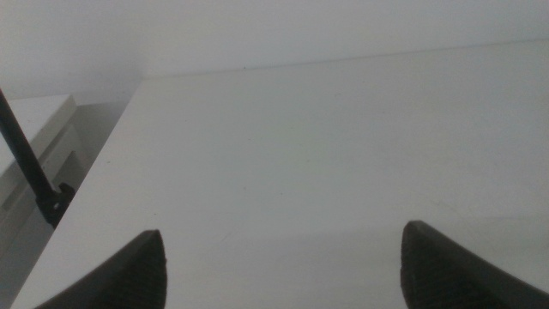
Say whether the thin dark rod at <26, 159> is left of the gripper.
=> Yes.
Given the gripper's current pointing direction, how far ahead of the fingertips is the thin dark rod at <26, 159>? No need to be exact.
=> Around 303 mm forward.
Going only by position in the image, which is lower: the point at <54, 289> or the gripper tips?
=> The point at <54, 289> is lower in the image.
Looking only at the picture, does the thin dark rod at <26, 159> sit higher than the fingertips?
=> Yes.
